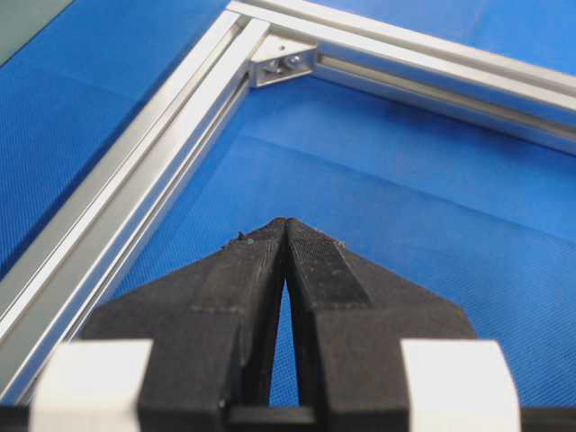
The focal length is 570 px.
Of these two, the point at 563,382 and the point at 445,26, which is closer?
the point at 563,382

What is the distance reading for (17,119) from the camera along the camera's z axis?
0.988 ft

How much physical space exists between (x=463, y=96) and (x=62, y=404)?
287 mm

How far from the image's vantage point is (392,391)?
0.063 meters

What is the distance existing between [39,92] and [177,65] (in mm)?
78

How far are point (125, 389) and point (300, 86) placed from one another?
28.0 centimetres

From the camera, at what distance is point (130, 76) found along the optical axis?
1.067ft

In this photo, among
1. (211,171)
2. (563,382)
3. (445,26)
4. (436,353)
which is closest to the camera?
(436,353)

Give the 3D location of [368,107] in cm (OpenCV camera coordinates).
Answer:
(5.0, -5.8, 31.8)

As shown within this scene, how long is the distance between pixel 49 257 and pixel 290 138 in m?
0.135

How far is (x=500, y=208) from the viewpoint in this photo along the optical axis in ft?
0.911

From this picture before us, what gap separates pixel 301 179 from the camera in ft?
0.930

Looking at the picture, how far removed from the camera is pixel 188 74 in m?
0.300

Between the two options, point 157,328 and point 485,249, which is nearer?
point 157,328

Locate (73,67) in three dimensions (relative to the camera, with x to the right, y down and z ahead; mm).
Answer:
(-117, -83, 328)

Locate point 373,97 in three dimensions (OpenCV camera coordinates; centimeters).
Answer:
(5.4, -6.5, 32.3)

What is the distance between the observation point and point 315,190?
28.0 centimetres

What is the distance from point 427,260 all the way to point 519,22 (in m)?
0.212

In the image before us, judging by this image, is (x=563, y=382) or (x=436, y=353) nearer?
(x=436, y=353)

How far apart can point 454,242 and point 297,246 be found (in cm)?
16.2

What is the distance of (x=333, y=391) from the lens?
0.208 ft

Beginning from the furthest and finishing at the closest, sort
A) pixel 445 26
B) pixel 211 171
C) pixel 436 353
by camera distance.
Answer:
pixel 445 26 > pixel 211 171 > pixel 436 353

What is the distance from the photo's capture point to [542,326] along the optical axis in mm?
240
